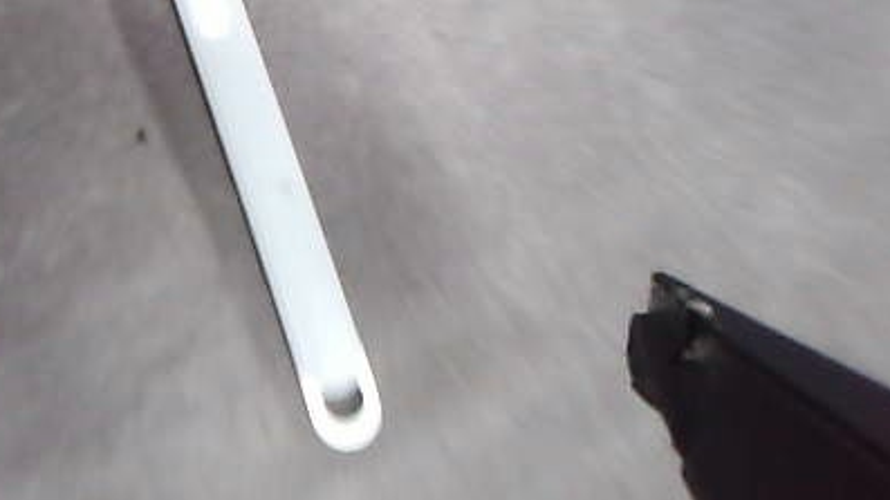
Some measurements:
The horizontal offset in the image from the tool tip to the cup brush at (249, 108) is 18 millimetres to the left.
